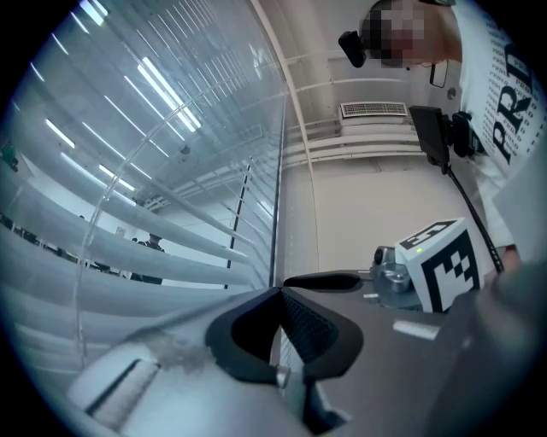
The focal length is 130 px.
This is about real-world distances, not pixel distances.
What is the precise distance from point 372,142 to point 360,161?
461 mm

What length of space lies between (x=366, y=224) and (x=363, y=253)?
37.1cm

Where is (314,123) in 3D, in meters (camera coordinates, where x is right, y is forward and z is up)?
(0.592, 1.688, 1.511)

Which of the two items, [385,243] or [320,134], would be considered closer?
[385,243]

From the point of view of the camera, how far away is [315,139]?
1.897m

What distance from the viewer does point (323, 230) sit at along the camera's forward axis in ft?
5.202

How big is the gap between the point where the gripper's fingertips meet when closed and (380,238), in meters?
1.781

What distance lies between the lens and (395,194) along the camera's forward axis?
58.38 inches

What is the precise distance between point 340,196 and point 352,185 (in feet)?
0.967

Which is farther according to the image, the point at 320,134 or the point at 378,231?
the point at 320,134

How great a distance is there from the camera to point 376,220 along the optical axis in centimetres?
143.3

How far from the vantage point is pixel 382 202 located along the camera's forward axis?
1.501m

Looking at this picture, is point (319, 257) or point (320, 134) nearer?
point (319, 257)

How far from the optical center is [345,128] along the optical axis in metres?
1.413

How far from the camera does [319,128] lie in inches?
69.26

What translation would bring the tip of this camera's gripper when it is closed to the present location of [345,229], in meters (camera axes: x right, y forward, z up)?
(0.871, 1.400, -0.063)

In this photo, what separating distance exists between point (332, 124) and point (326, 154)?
0.635 m

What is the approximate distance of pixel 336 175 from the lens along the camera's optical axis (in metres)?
1.909

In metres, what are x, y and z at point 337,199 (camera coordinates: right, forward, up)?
(0.870, 1.724, 0.296)

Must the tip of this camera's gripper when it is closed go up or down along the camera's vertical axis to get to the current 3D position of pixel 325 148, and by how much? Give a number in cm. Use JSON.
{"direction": "up", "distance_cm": 108.0}

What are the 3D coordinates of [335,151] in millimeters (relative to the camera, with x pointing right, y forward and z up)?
(841, 1607, 975)

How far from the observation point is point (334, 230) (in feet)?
5.064

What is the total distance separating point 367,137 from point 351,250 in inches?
59.74

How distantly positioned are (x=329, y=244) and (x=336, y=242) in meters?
0.088
